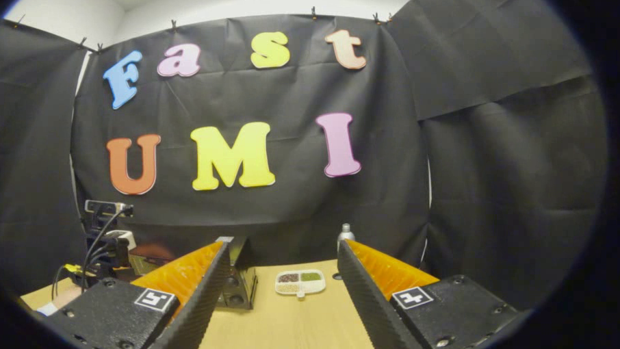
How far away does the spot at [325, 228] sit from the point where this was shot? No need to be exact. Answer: The spot at [325, 228] sits about 36 in away.
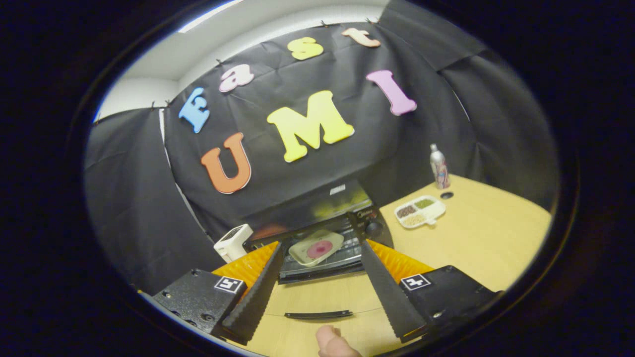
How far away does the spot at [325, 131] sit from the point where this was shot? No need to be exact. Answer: The spot at [325, 131] sits about 27 in away.
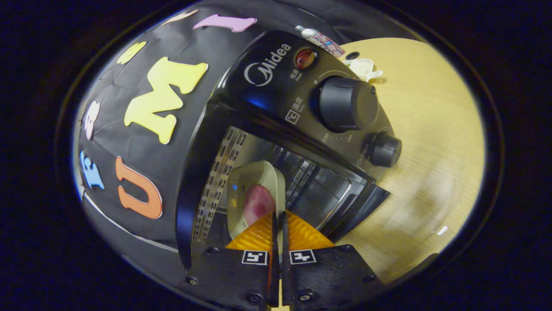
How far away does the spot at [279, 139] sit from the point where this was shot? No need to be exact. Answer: The spot at [279, 139] sits about 3 in away.
